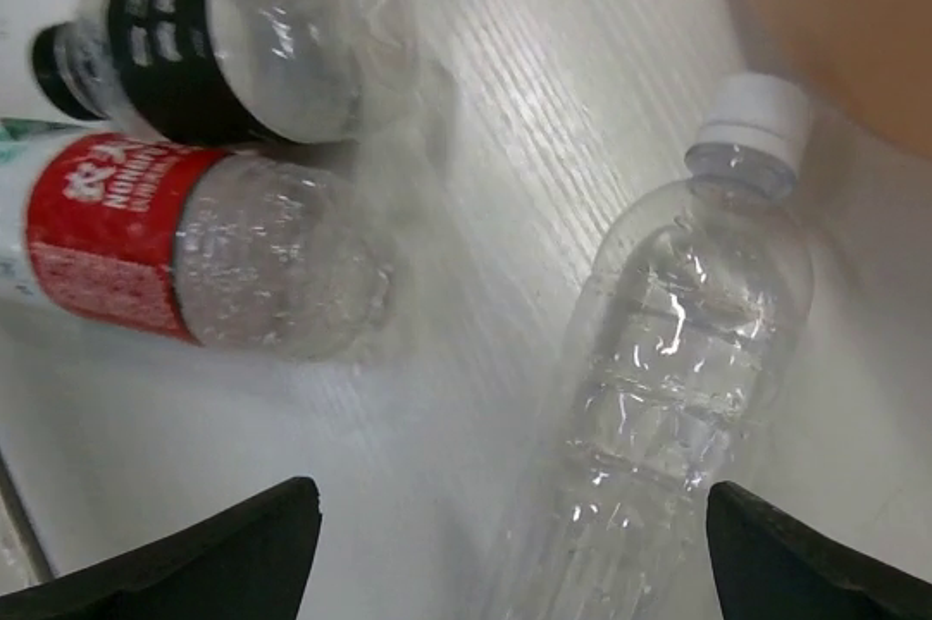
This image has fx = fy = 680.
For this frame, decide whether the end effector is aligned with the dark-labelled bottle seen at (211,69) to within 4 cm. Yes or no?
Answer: no
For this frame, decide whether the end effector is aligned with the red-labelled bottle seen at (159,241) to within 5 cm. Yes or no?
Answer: no
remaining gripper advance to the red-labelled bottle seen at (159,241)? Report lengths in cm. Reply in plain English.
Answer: I'd say 7.8 cm.
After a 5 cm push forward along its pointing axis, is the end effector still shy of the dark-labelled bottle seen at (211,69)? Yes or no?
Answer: yes
